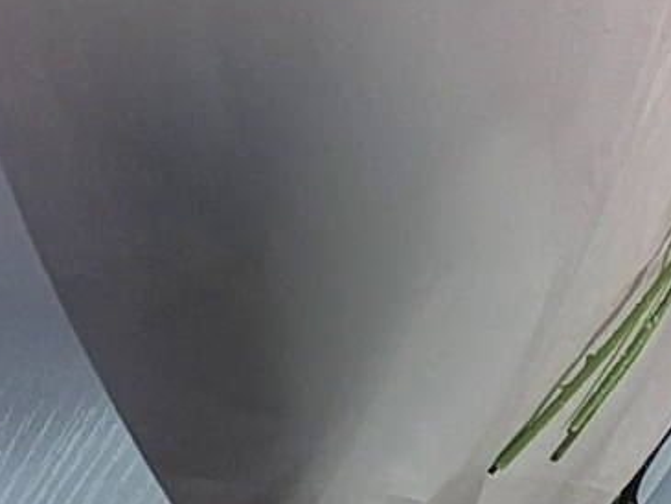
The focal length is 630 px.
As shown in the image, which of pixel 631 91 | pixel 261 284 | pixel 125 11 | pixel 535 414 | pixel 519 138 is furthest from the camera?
pixel 535 414

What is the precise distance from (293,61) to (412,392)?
0.104m

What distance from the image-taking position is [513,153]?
15.3 centimetres

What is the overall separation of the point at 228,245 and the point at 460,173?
0.060m

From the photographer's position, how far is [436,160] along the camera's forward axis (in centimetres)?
13.5

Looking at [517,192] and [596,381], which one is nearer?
[517,192]

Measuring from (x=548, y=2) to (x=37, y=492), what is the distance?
6.09 inches

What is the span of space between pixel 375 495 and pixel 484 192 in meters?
0.101

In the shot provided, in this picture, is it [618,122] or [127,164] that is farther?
[618,122]

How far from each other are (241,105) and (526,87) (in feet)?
0.259

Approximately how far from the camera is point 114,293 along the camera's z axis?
0.098 m

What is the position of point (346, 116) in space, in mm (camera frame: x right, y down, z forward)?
(2, -25, 113)

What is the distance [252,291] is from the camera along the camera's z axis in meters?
0.117

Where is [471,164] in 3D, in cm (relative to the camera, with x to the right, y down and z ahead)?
(3.2, -2.0, 14.4)

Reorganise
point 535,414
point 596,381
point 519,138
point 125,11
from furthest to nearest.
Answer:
point 596,381 → point 535,414 → point 519,138 → point 125,11

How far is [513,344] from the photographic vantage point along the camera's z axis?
0.659 feet

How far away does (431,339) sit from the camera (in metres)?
0.166

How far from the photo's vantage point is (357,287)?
136 millimetres

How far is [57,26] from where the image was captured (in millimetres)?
74

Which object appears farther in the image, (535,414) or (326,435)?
(535,414)

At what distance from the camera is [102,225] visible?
3.61 inches

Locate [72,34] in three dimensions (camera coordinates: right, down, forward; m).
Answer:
(-0.035, -0.030, 0.076)

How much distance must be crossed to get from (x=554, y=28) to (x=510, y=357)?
0.360 ft
